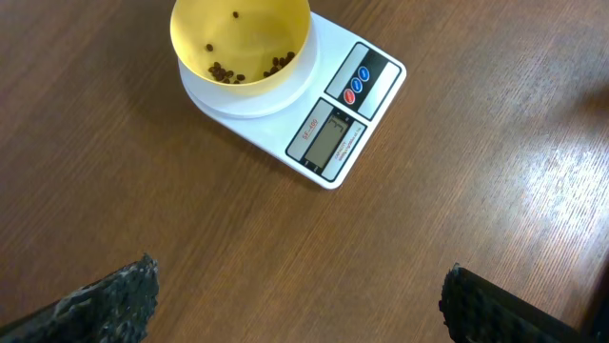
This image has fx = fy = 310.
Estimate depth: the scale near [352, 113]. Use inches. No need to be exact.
12 inches.
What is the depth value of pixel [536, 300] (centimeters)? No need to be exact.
28 centimeters.
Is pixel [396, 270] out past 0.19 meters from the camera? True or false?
True.
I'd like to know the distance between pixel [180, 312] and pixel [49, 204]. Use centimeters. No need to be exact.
18 centimeters.
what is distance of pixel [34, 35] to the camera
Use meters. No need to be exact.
0.37 meters.
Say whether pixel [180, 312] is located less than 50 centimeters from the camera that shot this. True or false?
True.
